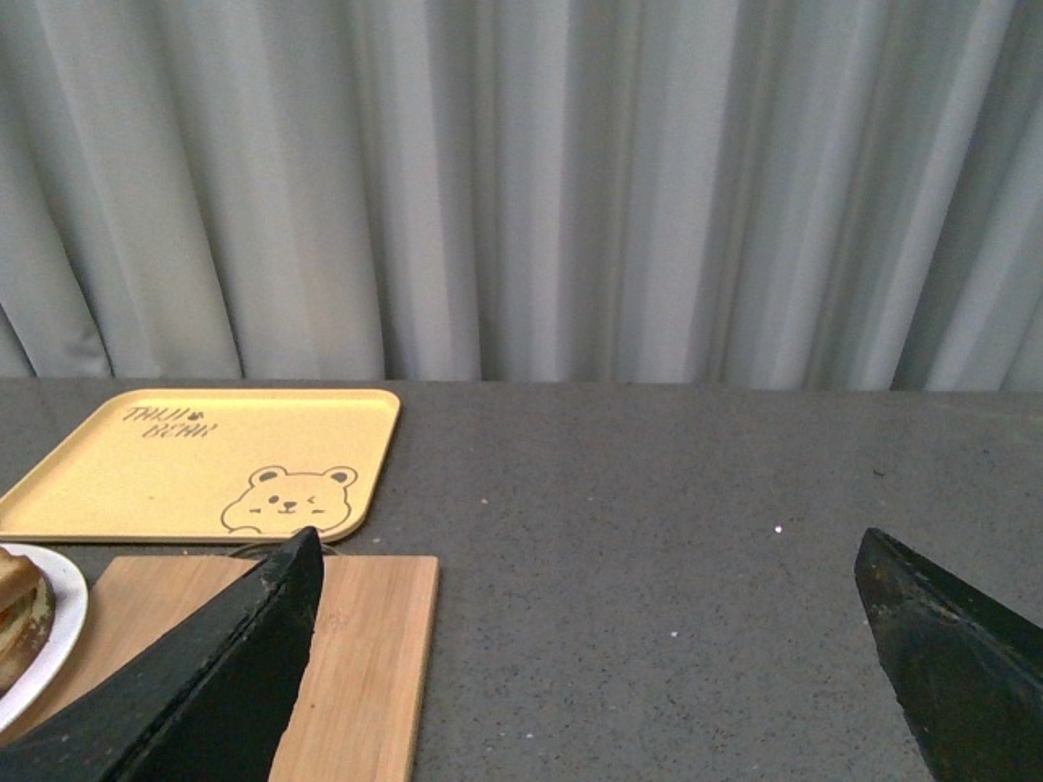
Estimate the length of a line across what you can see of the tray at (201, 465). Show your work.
True size ~ 31.2 cm
Edges: (36, 466), (380, 466)
Size in the image = 380 - 36 = 344 px
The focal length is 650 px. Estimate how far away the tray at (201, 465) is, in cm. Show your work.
Distance from the camera = focal length * true size / size in the image = 650 * 31.2 / 344 = 59.0 cm
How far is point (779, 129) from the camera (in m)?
0.626
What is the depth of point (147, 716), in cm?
6.3
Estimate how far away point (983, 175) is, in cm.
62.7
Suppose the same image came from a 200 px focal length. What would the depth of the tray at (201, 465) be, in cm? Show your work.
Distance from the camera = focal length * true size / size in the image = 200 * 31.2 / 344 = 18.1 cm
